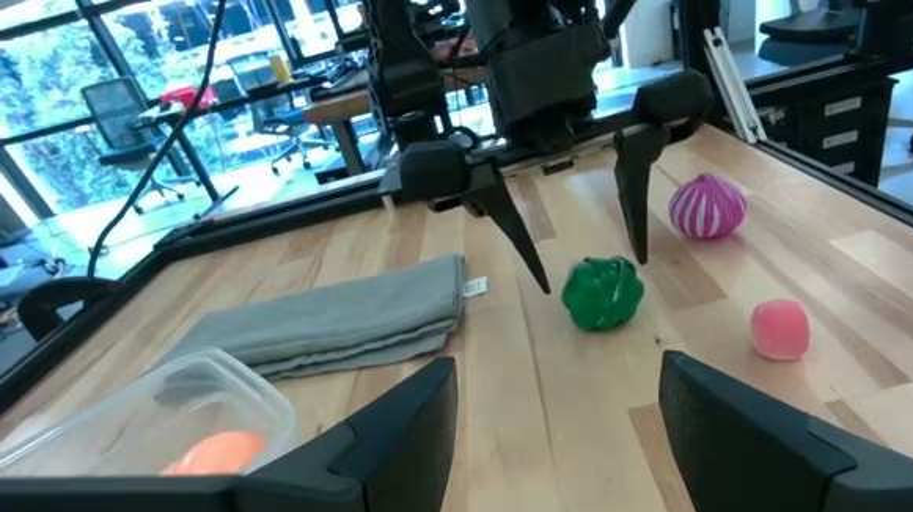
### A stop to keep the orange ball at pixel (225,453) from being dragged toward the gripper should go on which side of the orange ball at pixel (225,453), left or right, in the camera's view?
right

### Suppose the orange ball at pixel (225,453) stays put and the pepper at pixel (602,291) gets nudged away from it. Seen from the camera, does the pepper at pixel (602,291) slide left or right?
right

